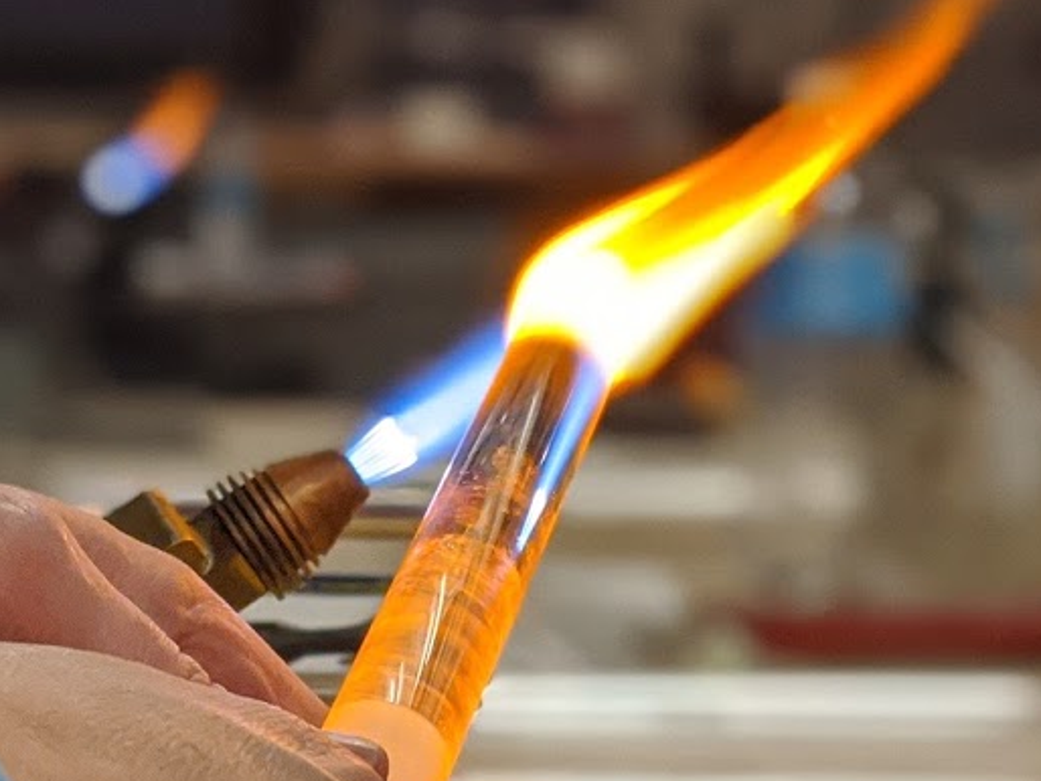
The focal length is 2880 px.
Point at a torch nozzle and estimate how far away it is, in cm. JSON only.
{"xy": [256, 525], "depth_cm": 53.3}
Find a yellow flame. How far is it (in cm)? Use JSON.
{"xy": [756, 177], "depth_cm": 60.5}
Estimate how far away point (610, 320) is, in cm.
55.9
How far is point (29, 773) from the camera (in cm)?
44.2
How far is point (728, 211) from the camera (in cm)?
59.7
